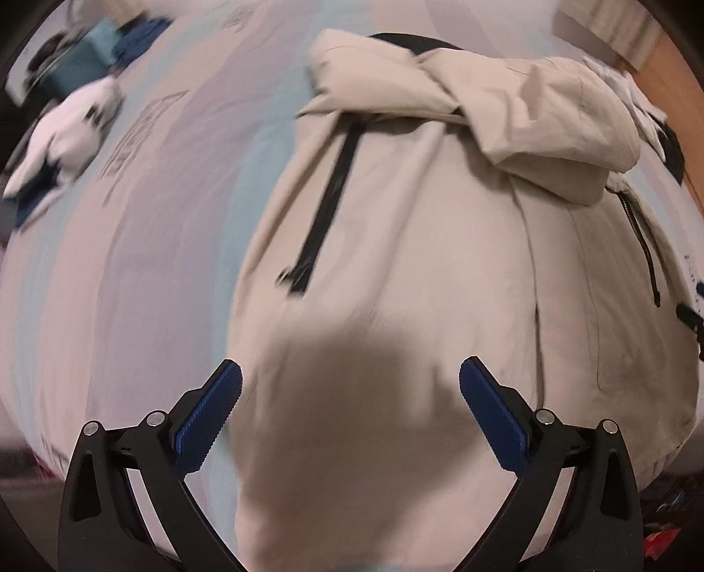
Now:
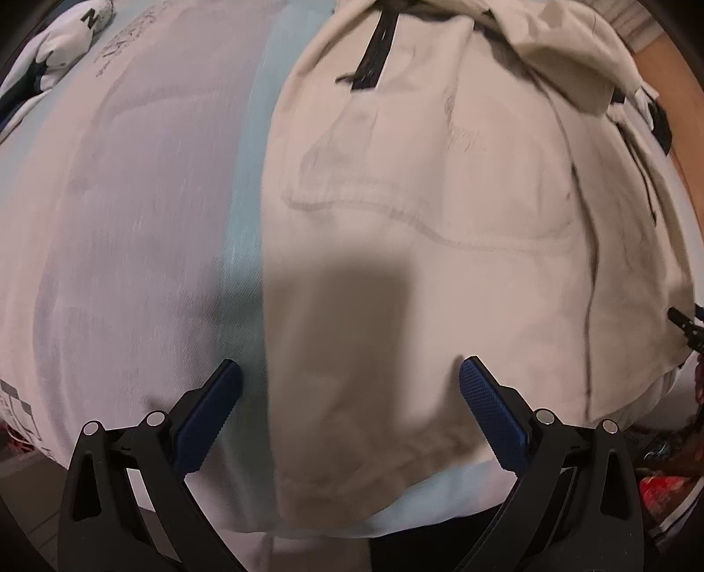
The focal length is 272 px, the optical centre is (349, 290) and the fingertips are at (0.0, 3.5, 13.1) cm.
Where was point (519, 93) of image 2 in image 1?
[487, 219]
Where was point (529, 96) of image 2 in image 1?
[499, 218]
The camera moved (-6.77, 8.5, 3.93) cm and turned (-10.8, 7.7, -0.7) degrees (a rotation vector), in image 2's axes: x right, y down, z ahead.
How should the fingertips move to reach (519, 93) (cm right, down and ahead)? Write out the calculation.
In image 1: (487, 219)
Lens distortion: too large to triangulate
Estimated depth ≈ 14.2 cm
Right of the camera ≈ 13.7 cm
Down from the camera ≈ -15.9 cm
Offset = (right, down, depth) - fingertips = (13.7, -15.9, 14.2) - (0.0, 3.5, 13.1) = (13.7, -19.4, 1.1) cm
Between the fingers? no
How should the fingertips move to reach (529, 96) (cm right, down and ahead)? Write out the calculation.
In image 1: (499, 218)
Lens distortion: too large to triangulate
Estimated depth ≈ 14.4 cm
Right of the camera ≈ 15.0 cm
Down from the camera ≈ -16.3 cm
Offset = (right, down, depth) - fingertips = (15.0, -16.3, 14.4) - (0.0, 3.5, 13.1) = (15.0, -19.8, 1.3) cm
Between the fingers? no
